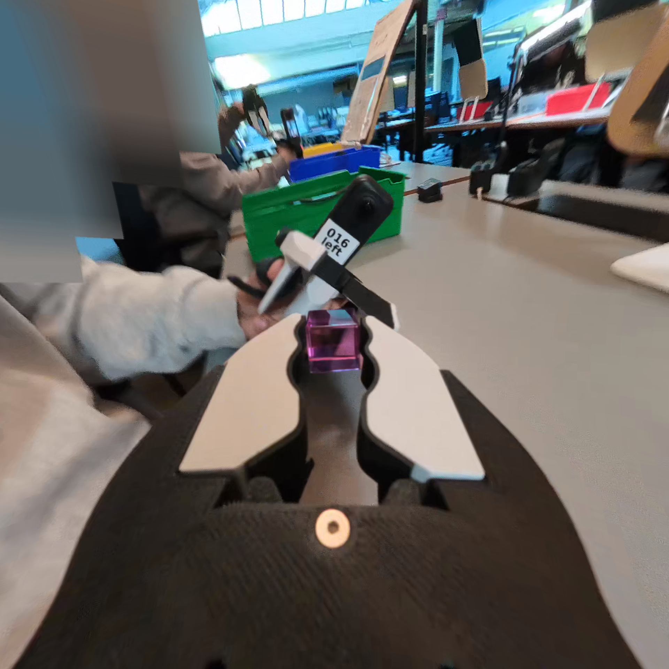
Could you estimate how far the spot at column 453, row 497 is from the camera in m? Leave out the unit.
=> 0.06
Say the depth of the spot at column 163, row 387. (in m) Leave out the unit.
=> 1.26
Quick one: depth of the spot at column 604, row 14 in m? Leave out the unit.
=> 1.30
What depth would a depth sensor at the camera report for the spot at column 238, row 18 in m? Leave out the unit.
=> 4.69
quick check: the spot at column 341, row 450 or the spot at column 465, row 175 closer to cam?
=> spot at column 341, row 450
